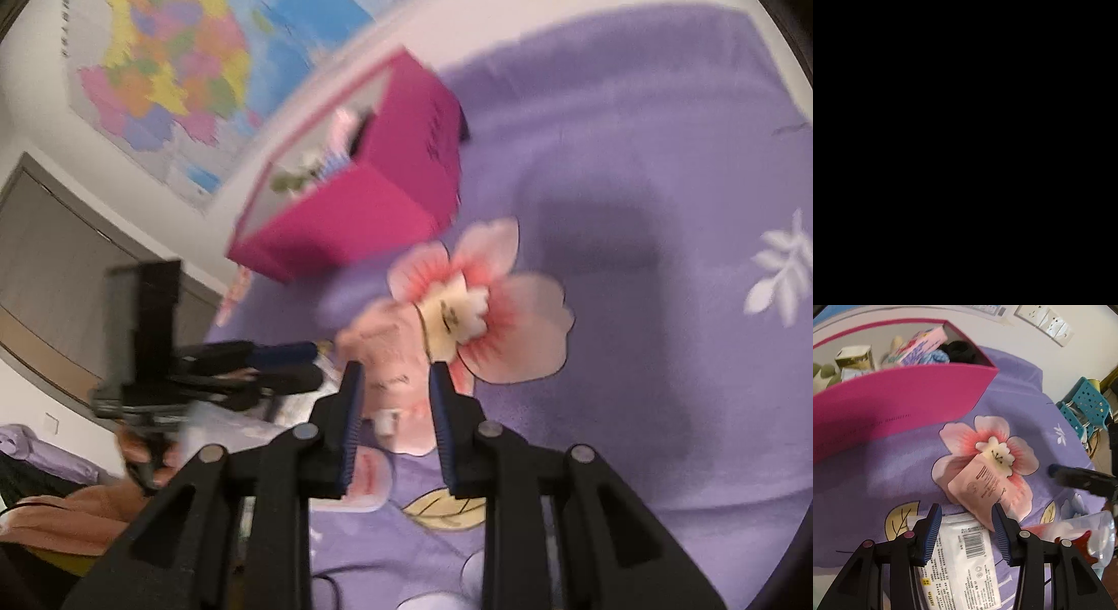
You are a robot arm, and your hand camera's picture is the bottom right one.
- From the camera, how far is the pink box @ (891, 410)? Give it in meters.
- It's 0.124 m away.
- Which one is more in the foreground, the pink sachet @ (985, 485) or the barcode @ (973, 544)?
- The nearer one is the barcode.
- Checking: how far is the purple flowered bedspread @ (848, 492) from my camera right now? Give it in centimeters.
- It's roughly 11.4 cm from the lens.
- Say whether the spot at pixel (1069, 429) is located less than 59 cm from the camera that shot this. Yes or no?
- yes
